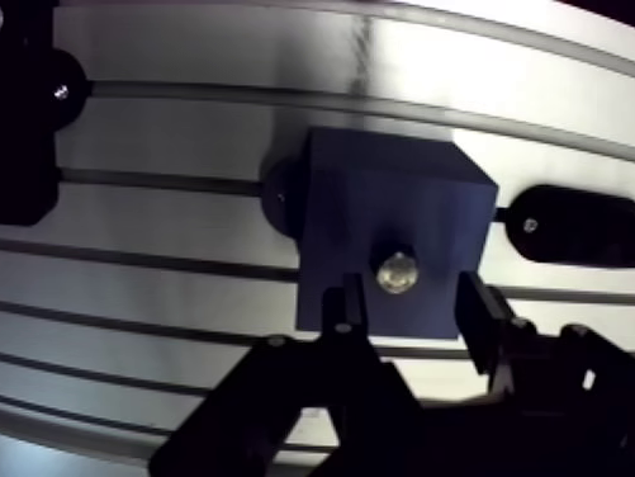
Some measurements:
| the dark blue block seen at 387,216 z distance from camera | 18.4 cm |
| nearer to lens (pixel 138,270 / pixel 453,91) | pixel 453,91 |
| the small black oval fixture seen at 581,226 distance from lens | 24.6 cm |
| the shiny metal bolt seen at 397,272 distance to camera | 18.5 cm |
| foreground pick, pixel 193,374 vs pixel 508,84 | pixel 508,84 |
